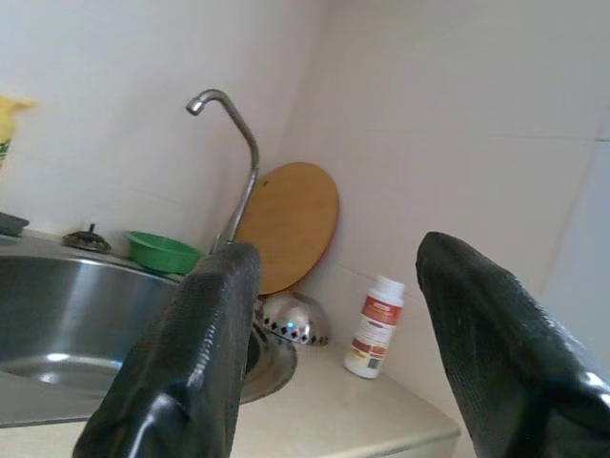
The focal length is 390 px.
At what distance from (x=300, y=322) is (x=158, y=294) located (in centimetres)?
25.6

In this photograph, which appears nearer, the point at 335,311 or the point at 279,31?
the point at 335,311

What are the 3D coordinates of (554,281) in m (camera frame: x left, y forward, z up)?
(-0.296, 0.458, -0.067)

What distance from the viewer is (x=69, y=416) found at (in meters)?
0.25

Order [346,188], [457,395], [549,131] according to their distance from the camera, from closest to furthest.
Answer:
[457,395]
[549,131]
[346,188]

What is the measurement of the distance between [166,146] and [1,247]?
1.105 ft

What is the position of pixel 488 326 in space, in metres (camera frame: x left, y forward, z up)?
(-0.031, 0.065, -0.017)

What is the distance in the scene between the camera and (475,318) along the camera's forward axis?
2.73 inches

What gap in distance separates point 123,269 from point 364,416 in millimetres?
455

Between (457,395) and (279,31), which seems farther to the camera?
(279,31)

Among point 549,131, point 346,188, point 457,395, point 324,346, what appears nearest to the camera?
point 457,395

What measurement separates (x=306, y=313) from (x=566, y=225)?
0.38m

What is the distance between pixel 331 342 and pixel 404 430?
0.793 ft

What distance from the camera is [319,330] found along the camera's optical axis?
61.7cm

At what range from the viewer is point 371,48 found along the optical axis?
2.602ft

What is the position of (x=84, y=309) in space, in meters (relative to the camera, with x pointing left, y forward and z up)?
(0.351, 0.611, -0.135)

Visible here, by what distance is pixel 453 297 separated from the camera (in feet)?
0.26

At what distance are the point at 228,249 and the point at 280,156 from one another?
33.07 inches

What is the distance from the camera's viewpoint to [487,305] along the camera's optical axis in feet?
0.22

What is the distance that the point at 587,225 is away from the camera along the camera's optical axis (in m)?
0.45

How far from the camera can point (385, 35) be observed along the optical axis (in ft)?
2.55

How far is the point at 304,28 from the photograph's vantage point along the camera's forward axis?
891 mm

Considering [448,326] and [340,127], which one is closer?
[448,326]
